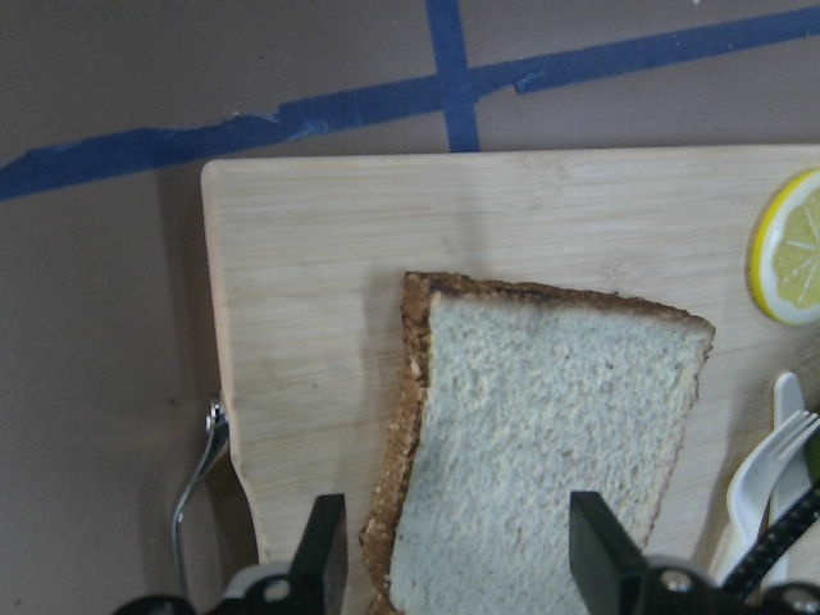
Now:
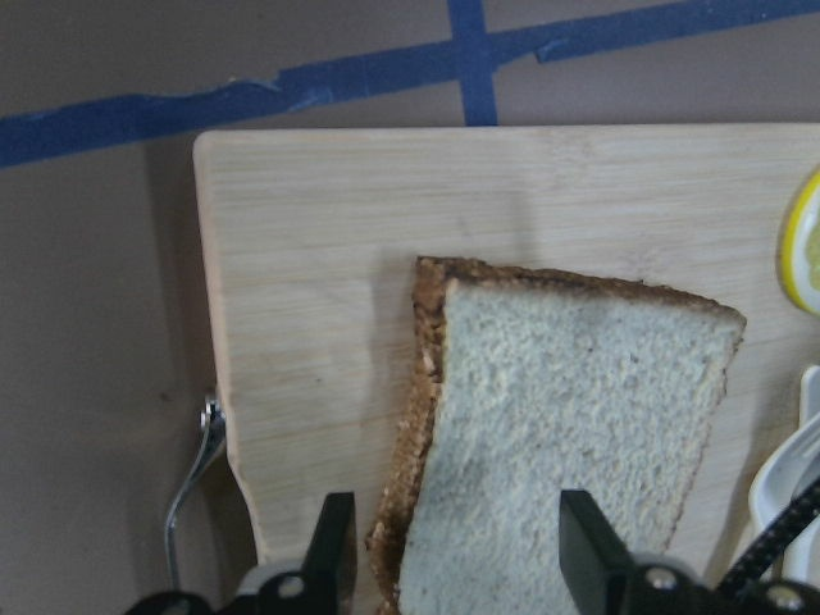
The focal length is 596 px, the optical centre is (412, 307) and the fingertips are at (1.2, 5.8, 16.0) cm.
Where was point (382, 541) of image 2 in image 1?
[374, 536]
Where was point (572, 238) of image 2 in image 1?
[550, 254]
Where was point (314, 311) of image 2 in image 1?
[310, 322]
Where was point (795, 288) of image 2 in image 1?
[764, 299]
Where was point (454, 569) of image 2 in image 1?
[441, 562]
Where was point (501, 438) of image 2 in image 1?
[484, 439]
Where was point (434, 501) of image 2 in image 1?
[422, 498]
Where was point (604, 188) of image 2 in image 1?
[578, 208]
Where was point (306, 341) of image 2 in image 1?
[303, 350]
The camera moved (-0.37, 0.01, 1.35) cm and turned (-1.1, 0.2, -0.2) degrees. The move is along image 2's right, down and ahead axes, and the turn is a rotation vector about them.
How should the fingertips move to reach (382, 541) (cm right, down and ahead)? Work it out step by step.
Same point in image 1: (374, 536)
Lens distortion: small
Without the rotation = (374, 536) rotated by (1.1, -0.2, 0.2) degrees = (371, 523)
Shift in y = 523 - 541 = -18 px
Pixels from centre = 523 - 307 = 216 px
Depth = (focal length · move down - pixels from centre · move ahead) / shift = (596 · 0.01 - 216 · 1.35) / (-18) = (5.96 - 291.6) / (-18) = -285.64 / (-18) = 15.9 cm
Right of the camera = (x - centre x) · depth / focal length = (382 - 412) · 15.9 / 596 = -0.8 cm
Down from the camera = (y - centre y) · depth / focal length = (541 - 307) · 15.9 / 596 = 6.2 cm
From the fingertips = (right, down, depth) - fingertips = (-0.8, 6.2, 15.9) - (1.2, 5.8, 16.0) = (-2.0, 0.4, -0.1) cm
Between the fingers? yes
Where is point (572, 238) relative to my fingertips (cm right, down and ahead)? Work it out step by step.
Same point in image 1: (550, 254)
Lens distortion: small
Without the rotation = (550, 254) rotated by (1.1, -0.2, 0.2) degrees = (548, 243)
Shift in x = 548 - 572 = -24 px
Pixels from centre = 548 - 412 = 136 px
Depth = (focal length · move right - pixels from centre · move ahead) / shift = (596 · (-0.37) - 136 · 1.35) / (-24) = (-220.52 - 183.6) / (-24) = -404.12 / (-24) = 16.8 cm
Right of the camera = (x - centre x) · depth / focal length = (572 - 412) · 16.8 / 596 = 4.5 cm
Down from the camera = (y - centre y) · depth / focal length = (238 - 307) · 16.8 / 596 = -1.9 cm
From the fingertips = (right, down, depth) - fingertips = (4.5, -1.9, 16.8) - (1.2, 5.8, 16.0) = (3.3, -7.7, 0.8) cm
Between the fingers? no
